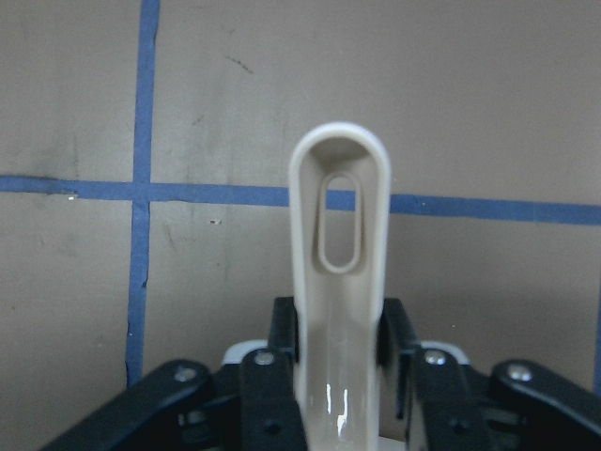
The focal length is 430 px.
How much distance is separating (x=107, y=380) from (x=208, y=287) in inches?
2.96

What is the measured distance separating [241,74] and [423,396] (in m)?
0.190

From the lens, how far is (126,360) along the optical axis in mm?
232

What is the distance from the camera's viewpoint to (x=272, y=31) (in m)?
0.229

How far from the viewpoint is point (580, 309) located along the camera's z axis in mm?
206

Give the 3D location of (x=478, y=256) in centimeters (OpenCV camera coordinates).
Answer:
(8.5, 1.6, 21.2)

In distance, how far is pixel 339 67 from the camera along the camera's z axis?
22.4cm

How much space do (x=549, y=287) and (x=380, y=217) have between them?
0.114 metres

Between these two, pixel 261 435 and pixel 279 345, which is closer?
pixel 261 435

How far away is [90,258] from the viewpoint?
236 millimetres

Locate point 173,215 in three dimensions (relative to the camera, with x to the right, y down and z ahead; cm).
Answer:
(-7.0, -0.5, 23.2)

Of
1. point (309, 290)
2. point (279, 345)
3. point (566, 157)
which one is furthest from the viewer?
point (566, 157)

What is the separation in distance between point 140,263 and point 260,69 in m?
0.122

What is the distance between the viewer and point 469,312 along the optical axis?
212 mm

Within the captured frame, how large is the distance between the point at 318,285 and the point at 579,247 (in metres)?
0.134

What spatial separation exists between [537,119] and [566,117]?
14 millimetres

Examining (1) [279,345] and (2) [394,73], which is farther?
(2) [394,73]

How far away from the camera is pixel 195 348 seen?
228 mm

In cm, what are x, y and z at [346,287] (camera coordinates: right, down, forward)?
(1.6, 2.4, 16.5)

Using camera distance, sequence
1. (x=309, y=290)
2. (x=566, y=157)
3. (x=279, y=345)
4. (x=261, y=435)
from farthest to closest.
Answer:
(x=566, y=157) > (x=309, y=290) > (x=279, y=345) > (x=261, y=435)

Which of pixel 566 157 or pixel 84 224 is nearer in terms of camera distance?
pixel 566 157

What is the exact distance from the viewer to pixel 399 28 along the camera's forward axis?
0.726ft

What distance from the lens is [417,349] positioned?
113mm
